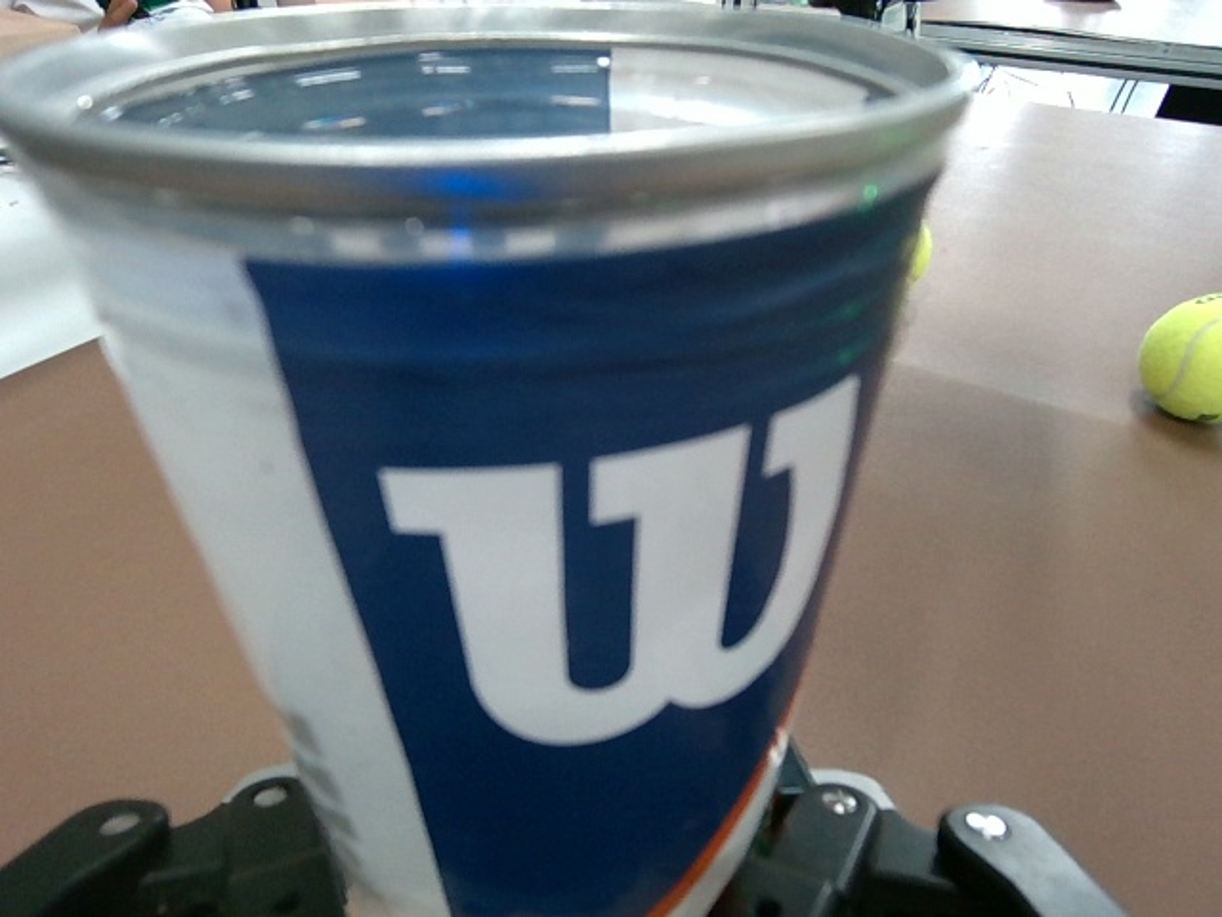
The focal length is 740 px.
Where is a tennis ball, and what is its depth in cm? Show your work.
Position in the image: (1180, 348)
Edge pixels: (1179, 304), (1179, 417)
Size in pixels = 417 - 304 = 113 px
Actual size: about 5.8 cm
Depth = focal length * actual size / size in pixels = 740 * 5.8 / 113 = 38.0 cm
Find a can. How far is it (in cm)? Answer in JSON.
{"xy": [499, 304], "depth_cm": 5.2}
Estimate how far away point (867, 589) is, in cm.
29.6
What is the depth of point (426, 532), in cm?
6.0
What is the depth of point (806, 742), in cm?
24.3
